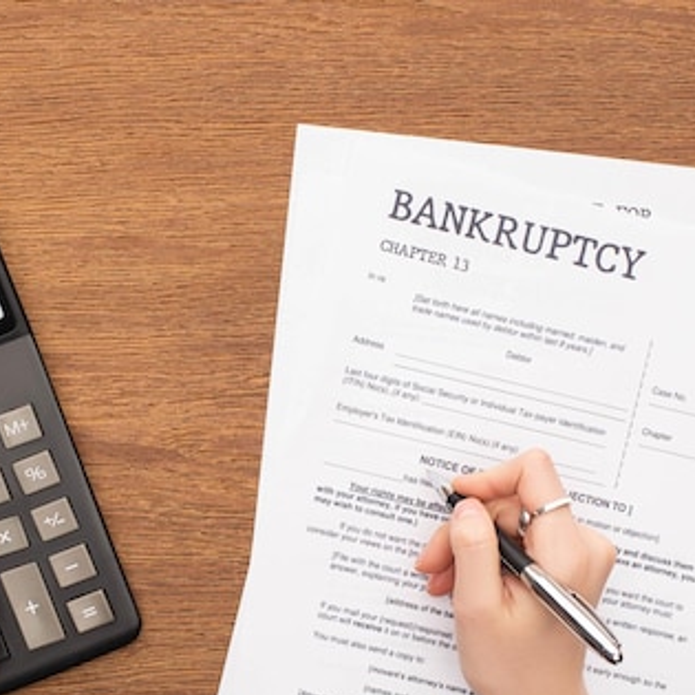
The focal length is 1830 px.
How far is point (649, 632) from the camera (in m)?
0.788
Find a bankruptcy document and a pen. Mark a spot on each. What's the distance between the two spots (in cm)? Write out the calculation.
Bankruptcy document: pixel (477, 385), depth: about 78.4 cm
Pen: pixel (554, 594), depth: about 73.5 cm
Offset across the image: about 9.0 cm
Depth offset = 78.4 - 73.5 = 4.9 cm
Total distance = sqrt(offset across the image^2 + depth offset^2) = sqrt(9.0^2 + 4.9^2) = 10.2 cm
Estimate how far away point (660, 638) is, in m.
0.788
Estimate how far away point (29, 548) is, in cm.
76.5
